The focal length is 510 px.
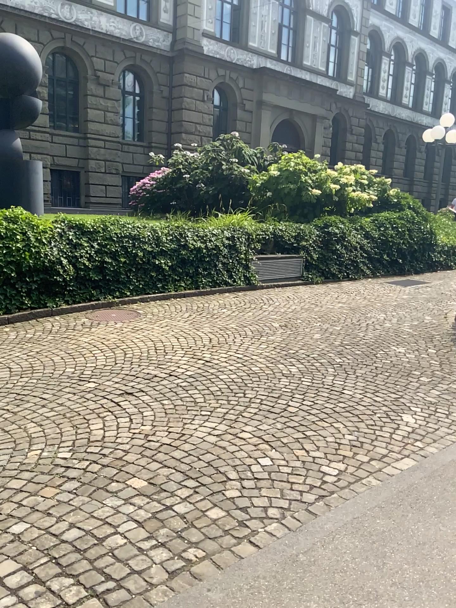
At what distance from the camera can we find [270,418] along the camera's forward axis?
381 cm

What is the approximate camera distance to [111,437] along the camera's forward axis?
11.1ft

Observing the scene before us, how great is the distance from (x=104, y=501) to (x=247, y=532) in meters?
0.74

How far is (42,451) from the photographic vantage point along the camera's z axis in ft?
10.4

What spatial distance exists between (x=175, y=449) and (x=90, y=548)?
3.49 feet

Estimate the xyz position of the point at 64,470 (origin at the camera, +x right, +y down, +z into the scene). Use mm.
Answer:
(-936, 993, 2900)

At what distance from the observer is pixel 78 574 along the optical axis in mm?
2008

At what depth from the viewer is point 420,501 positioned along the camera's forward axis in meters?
2.74

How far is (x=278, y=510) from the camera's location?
2.57m

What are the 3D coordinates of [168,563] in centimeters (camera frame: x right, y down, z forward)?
(-24, 111, 211)

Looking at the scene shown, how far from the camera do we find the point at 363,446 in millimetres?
3414

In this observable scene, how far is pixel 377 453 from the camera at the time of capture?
3328 millimetres

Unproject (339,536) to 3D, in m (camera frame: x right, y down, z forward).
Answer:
(0.53, 1.12, 2.37)

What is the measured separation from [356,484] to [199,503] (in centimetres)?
94

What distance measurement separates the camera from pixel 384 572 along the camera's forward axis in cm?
212
